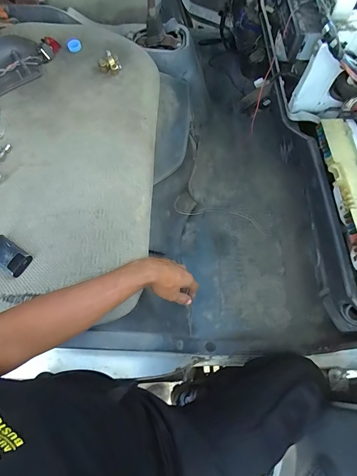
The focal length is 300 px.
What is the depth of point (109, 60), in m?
0.72
